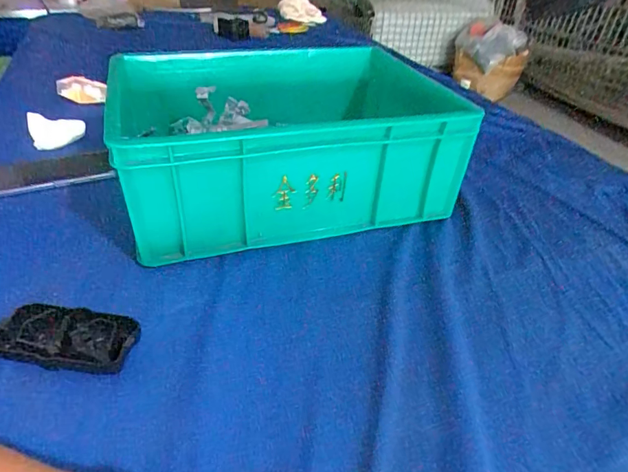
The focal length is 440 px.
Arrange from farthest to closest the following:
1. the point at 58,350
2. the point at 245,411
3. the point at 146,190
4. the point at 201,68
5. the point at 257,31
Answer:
1. the point at 257,31
2. the point at 201,68
3. the point at 245,411
4. the point at 146,190
5. the point at 58,350

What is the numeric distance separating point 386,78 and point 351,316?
433 millimetres

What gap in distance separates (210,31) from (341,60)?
37.14 inches

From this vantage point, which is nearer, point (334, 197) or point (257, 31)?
point (334, 197)

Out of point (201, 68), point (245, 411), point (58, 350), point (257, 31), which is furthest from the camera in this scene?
point (257, 31)

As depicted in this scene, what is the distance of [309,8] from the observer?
1.530m

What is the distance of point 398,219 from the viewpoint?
55.7 centimetres

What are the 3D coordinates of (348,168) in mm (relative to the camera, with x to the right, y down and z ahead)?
(39, -75, 486)

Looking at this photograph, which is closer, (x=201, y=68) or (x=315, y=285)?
(x=315, y=285)

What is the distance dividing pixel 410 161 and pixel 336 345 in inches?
8.95

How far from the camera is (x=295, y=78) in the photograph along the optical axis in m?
0.692

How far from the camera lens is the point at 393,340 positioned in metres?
0.488

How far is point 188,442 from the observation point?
46.7 centimetres

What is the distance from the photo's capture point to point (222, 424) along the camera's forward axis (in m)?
0.473

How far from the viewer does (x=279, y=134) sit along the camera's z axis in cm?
42.0

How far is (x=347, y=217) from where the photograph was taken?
0.532 metres

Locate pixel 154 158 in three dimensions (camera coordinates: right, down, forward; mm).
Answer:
(-145, -70, 397)

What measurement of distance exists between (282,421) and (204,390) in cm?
9.1

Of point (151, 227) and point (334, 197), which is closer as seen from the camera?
point (151, 227)

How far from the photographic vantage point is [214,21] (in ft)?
4.546

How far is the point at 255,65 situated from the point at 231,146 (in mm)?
280

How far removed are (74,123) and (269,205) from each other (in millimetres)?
425

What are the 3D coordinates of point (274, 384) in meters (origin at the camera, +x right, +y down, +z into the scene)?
(-0.044, 0.165, 0.483)
